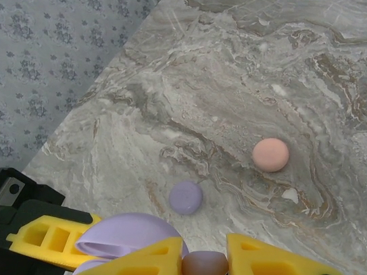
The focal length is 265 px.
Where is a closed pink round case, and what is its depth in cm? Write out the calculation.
Position in the image: (270, 154)
Edge pixels: (252, 154), (289, 154)
Size in pixels = 289 − 252 = 37 px
Actual size ≈ 5.0 cm
Depth = focal length × actual size / size in pixels = 265 × 5.0 / 37 = 35.8 cm
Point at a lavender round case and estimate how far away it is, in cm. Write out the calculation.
Position in the image: (186, 197)
Edge pixels: (168, 197), (202, 197)
Size in pixels = 202 − 168 = 34 px
Actual size ≈ 5.0 cm
Depth = focal length × actual size / size in pixels = 265 × 5.0 / 34 = 39.0 cm
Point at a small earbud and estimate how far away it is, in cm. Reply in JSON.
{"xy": [202, 270], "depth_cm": 8.8}
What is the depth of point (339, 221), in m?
0.308
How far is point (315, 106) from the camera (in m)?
0.392
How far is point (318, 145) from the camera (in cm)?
36.2
